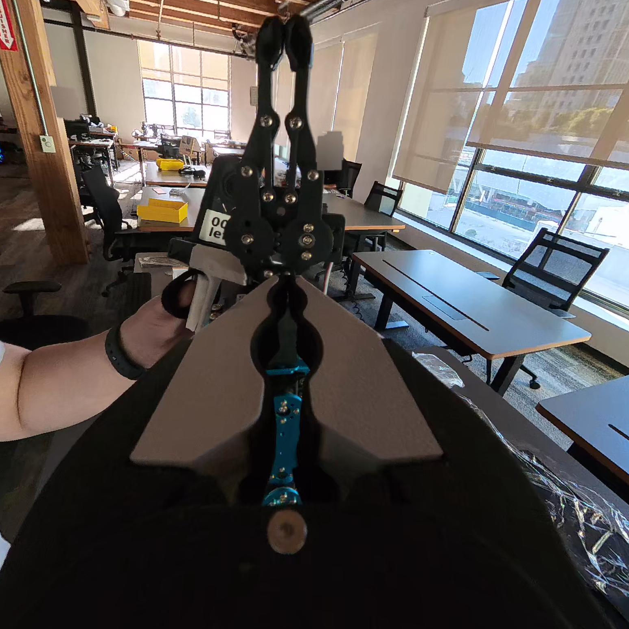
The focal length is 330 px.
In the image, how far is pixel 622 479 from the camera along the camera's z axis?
111.0 cm

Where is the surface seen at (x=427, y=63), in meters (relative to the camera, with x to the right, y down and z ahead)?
(1.418, -3.242, 4.212)

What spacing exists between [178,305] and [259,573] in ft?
0.71

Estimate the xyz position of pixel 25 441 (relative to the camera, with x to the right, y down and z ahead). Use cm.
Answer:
(-139.5, 60.3, 149.2)

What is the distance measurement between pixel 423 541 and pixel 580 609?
0.02 meters

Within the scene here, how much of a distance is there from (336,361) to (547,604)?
0.180 feet

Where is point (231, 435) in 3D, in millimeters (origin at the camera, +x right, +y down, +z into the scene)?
(-18, 25, 68)

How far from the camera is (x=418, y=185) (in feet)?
14.97

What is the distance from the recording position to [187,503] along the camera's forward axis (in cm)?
5.7

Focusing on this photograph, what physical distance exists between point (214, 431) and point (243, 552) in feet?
0.08

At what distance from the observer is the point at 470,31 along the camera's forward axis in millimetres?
3684

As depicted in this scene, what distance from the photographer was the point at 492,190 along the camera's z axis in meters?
3.89

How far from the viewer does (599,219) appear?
3037mm

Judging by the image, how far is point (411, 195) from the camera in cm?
501.3

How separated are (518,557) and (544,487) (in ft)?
1.88

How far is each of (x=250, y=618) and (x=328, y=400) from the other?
0.135ft

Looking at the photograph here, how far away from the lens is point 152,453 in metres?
0.06

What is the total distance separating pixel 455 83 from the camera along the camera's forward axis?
394.7 centimetres
